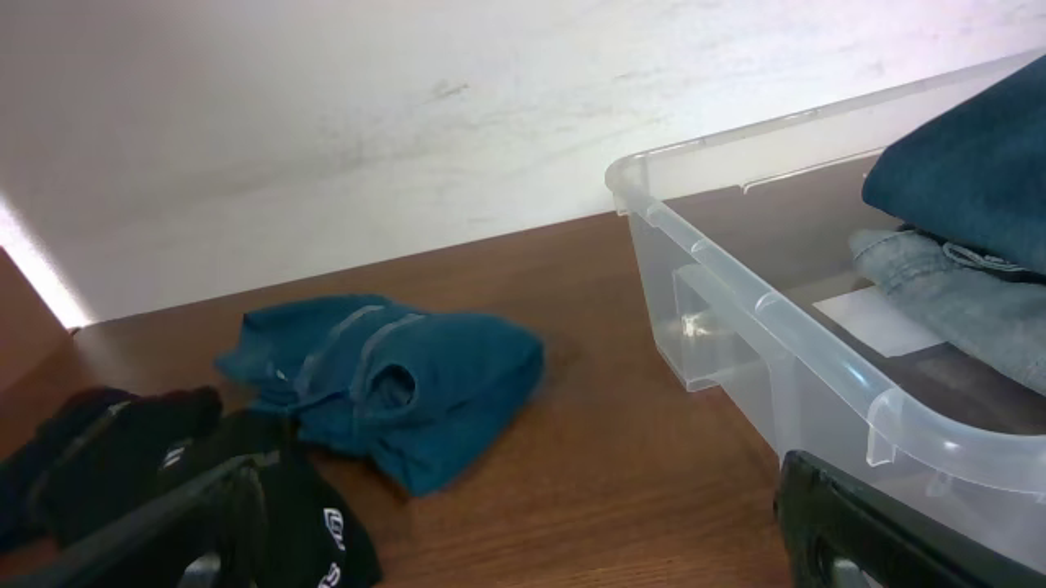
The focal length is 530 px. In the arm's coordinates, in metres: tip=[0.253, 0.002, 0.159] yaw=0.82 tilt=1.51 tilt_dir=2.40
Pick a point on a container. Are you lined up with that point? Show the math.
Container: pixel (739, 198)
Where the gripper would land if it went straight down: below the picture
Gap right in the picture ≈ 0.136 m
Gap up in the picture ≈ 0.285 m
Picture right, in the arm's axes = (cos(yaw), sin(yaw)) = (cos(0.82), sin(0.82)) = (0.682, 0.731)
Picture up, in the arm's axes = (-sin(yaw), cos(yaw)) = (-0.731, 0.682)
Move = gap right × picture right + gap up × picture up = 0.136 × (0.682, 0.731) + 0.285 × (-0.731, 0.682) = (-0.116, 0.294) m
Goal = tip + move = (0.253, 0.002) + (-0.116, 0.294) = (0.137, 0.296) m
Distance to move = √((-0.116)² + 0.294²) = 0.316 m
Lined up (within 0.02 m)? 0.316 ≥ 0.02, so no
